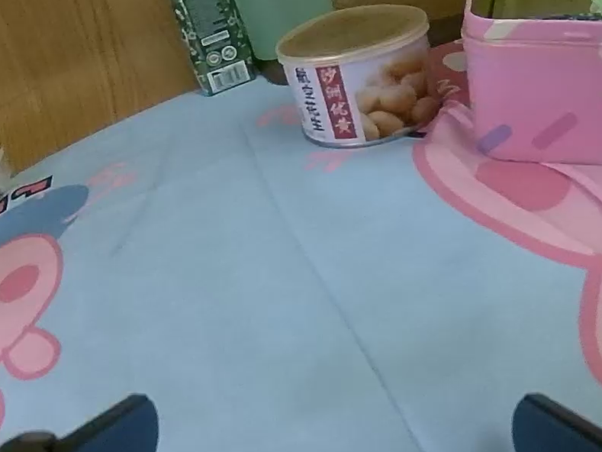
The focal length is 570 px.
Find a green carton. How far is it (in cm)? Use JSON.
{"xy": [207, 14], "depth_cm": 41.1}
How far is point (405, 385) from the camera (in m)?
0.180
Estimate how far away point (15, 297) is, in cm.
27.0
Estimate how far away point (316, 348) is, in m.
0.200
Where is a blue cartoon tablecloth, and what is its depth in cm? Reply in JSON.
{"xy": [291, 263], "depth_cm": 23.8}
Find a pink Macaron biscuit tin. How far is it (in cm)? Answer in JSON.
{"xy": [597, 102], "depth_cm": 22.0}
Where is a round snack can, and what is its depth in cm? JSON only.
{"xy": [356, 75], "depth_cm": 27.4}
